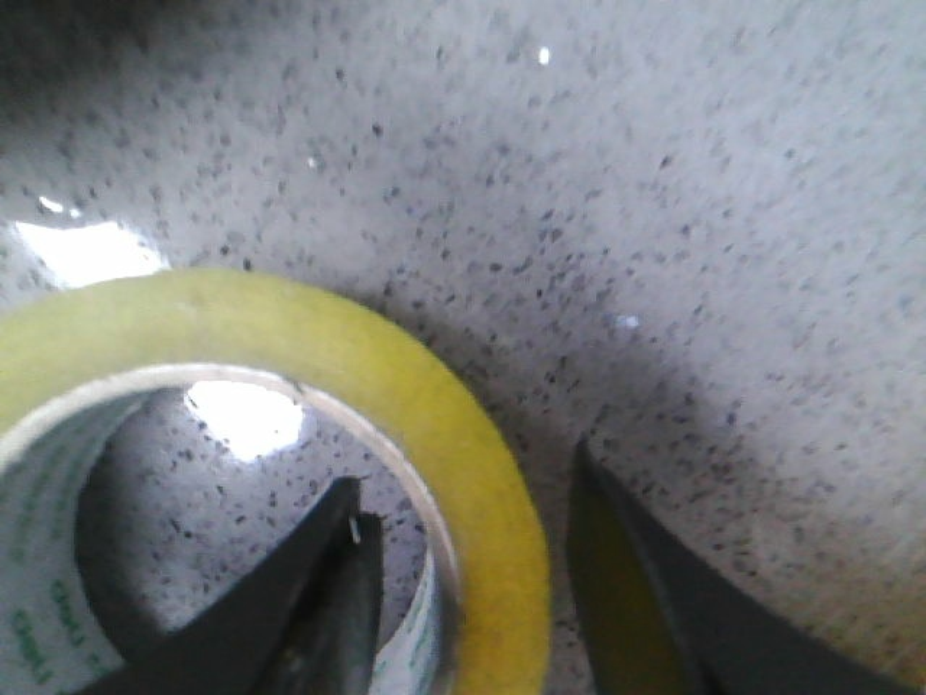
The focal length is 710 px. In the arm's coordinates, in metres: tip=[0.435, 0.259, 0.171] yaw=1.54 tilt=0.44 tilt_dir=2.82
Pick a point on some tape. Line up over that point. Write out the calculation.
Tape: pixel (84, 354)
Where the gripper would land: (476, 526)
Error right in the picture ~ -0.059 m
Error up in the picture ~ 0.029 m
Picture right, in the arm's axes = (cos(yaw), sin(yaw)) = (cos(1.54), sin(1.54)) = (0.031, 1.000)
Picture up, in the arm's axes = (-sin(yaw), cos(yaw)) = (-1.000, 0.031)
Move = error right * picture right + error up * picture up = -0.059 * (0.031, 1.000) + 0.029 * (-1.000, 0.031) = (-0.031, -0.058) m
Target = tip + move = (0.435, 0.259) + (-0.031, -0.058) = (0.404, 0.201) m
Length of the move = sqrt((-0.031)**2 + (-0.058)**2) = 0.066 m
Lined up before the move (within 0.02 m)? 0.066 >= 0.02, so no
